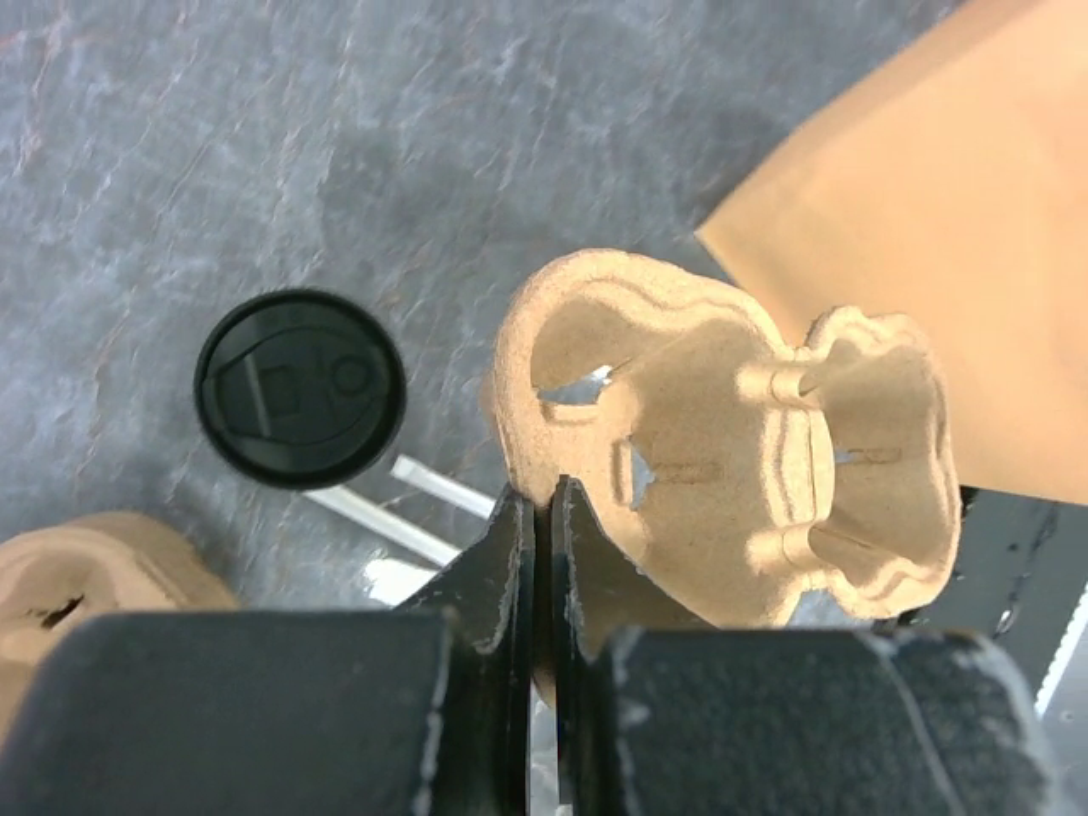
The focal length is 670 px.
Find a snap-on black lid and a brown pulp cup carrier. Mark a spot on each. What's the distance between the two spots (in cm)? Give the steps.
Snap-on black lid: at (300, 386), depth ≈ 27.9 cm
Brown pulp cup carrier: at (803, 468), depth ≈ 18.4 cm
Offset in the image plane ≈ 17.7 cm
Depth offset = 27.9 − 18.4 = 9.5 cm
Total distance = √(offset in the image plane² + depth offset²) = √(17.7² + 9.5²) = 20.1 cm
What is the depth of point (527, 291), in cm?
13.5
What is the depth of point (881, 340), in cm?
17.7
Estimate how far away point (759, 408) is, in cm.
18.0
